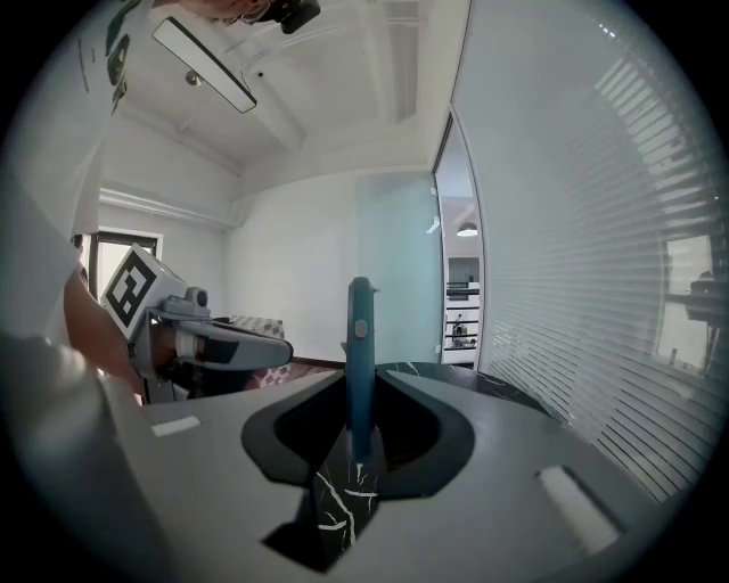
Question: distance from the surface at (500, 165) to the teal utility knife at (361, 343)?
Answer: 97 centimetres

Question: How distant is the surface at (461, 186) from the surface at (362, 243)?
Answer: 147 centimetres

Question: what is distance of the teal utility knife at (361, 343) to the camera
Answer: 10 centimetres

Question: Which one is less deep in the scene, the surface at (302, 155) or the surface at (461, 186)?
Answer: the surface at (461, 186)

